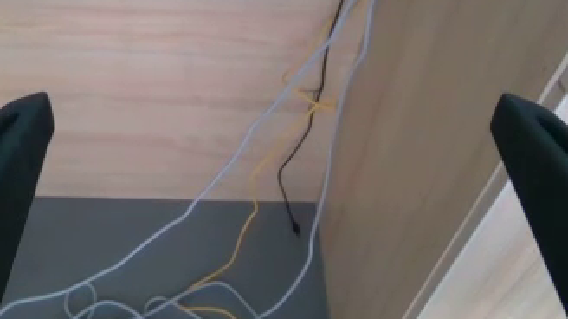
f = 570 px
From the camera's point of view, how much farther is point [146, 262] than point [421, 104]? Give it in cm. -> roughly 45.6 cm
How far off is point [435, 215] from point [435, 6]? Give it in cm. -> roughly 25.0 cm
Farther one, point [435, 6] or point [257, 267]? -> point [257, 267]
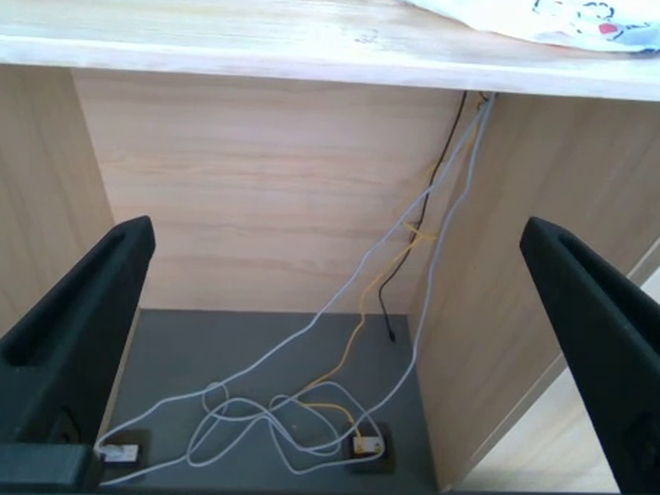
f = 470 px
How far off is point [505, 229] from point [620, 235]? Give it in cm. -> roughly 25.2 cm
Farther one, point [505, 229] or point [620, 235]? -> point [505, 229]
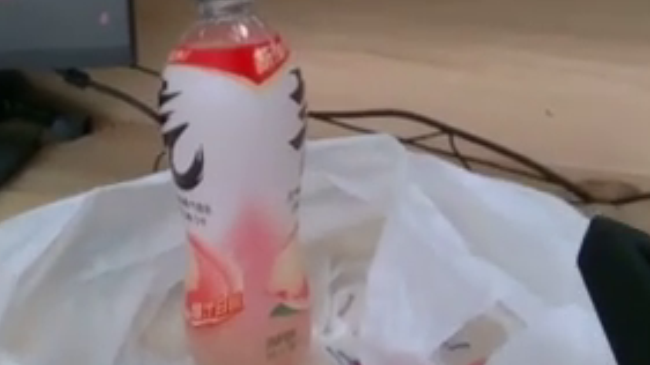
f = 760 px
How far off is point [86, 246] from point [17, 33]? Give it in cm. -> roughly 27.4 cm
